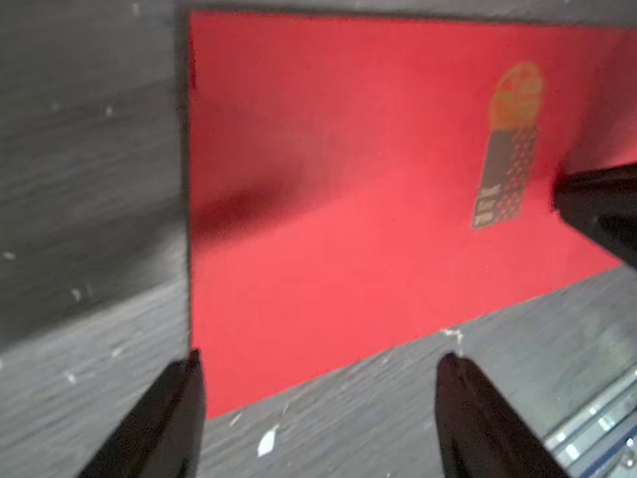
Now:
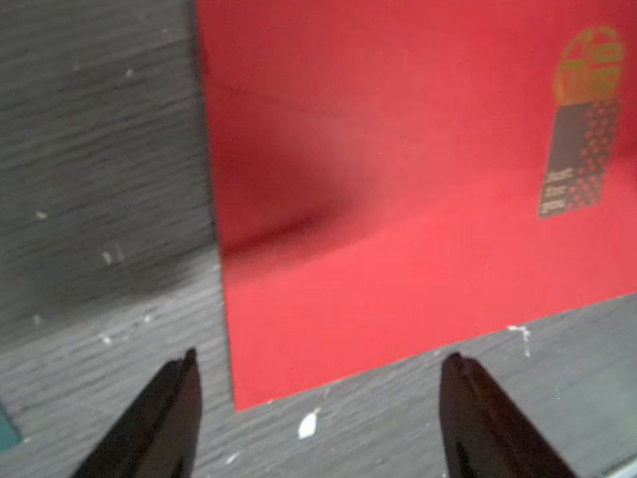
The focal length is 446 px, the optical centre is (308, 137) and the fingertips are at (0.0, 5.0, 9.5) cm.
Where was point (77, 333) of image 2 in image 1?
[41, 373]
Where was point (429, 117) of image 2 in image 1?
[387, 139]
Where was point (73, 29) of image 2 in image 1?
[54, 70]
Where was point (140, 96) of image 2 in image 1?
[118, 133]
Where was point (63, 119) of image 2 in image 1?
[37, 157]
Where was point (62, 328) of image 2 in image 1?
[24, 369]
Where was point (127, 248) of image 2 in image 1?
[97, 283]
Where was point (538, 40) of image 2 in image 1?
[478, 72]
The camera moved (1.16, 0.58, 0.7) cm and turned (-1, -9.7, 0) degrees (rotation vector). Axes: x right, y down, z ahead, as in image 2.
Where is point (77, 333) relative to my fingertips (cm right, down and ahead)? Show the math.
Same point in image 1: (41, 373)
Lens distortion: small
With the camera's turn undone = (41, 373) rotated by (1, 9.7, 0) degrees = (137, 345)
Parallax in x = 137 - 77 = 60 px
Pixels from centre = 137 - 308 = -171 px
Depth = (focal length * move right - pixels from centre * move ahead) / parallax = (446 * 1.16 - (-171) * 0.7) / 60 = (517.36 - (-119.7)) / 60 = 637.06 / 60 = 10.6 cm
Right of the camera: about -5.5 cm
Down from the camera: about 4.4 cm
Offset = (right, down, depth) - fingertips = (-5.5, 4.4, 10.6) - (0.0, 5.0, 9.5) = (-5.5, -0.6, 1.1) cm
Would closing now pinch that exact spot? no
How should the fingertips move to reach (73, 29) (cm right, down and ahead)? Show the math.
Same point in image 1: (54, 70)
Lens distortion: small
With the camera's turn undone = (54, 70) rotated by (1, 9.7, 0) degrees = (145, 67)
Parallax in x = 145 - 73 = 72 px
Pixels from centre = 145 - 308 = -163 px
Depth = (focal length * move right - pixels from centre * move ahead) / parallax = (446 * 1.16 - (-163) * 0.7) / 72 = (517.36 - (-114.1)) / 72 = 631.46 / 72 = 8.8 cm
Right of the camera = (x - centre x) * depth / focal length = (73 - 308) * 8.8 / 446 = -4.6 cm
Down from the camera = (y - centre y) * depth / focal length = (29 - 137) * 8.8 / 446 = -2.1 cm
Offset = (right, down, depth) - fingertips = (-4.6, -2.1, 8.8) - (0.0, 5.0, 9.5) = (-4.6, -7.1, -0.7) cm
Would closing now pinch that exact spot? no
